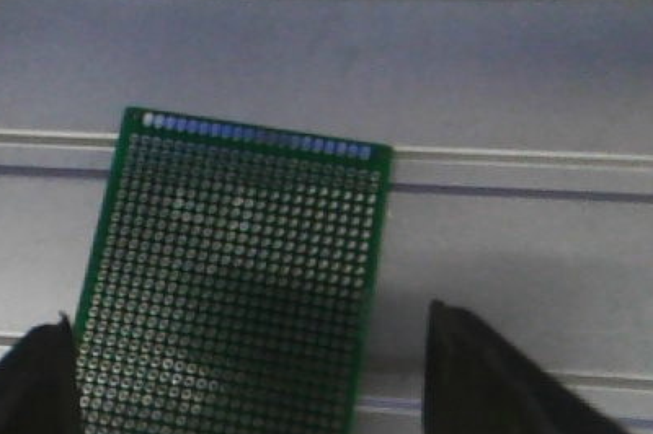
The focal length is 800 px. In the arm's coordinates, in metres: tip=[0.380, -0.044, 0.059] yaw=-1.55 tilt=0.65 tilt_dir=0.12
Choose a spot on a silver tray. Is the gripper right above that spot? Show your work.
Silver tray: at (564, 87)
Where the gripper would land: (271, 381)
Error right in the picture ≈ 0.065 m
Error up in the picture ≈ 0.062 m
Picture right, in the arm's axes = (cos(yaw), sin(yaw)) = (cos(-1.55), sin(-1.55)) = (0.021, -1.000)
Picture up, in the arm's axes = (-sin(yaw), cos(yaw)) = (1.000, 0.021)
Move = error right · picture right + error up · picture up = 0.065 · (0.021, -1.000) + 0.062 · (1.000, 0.021) = (0.063, -0.064) m
New position = tip + move = (0.380, -0.044) + (0.063, -0.064) = (0.443, -0.108) m
Length of the move = √(0.063² + (-0.064)²) = 0.090 m
Lined up (within 0.02 m)? 0.090 ≥ 0.02, so no
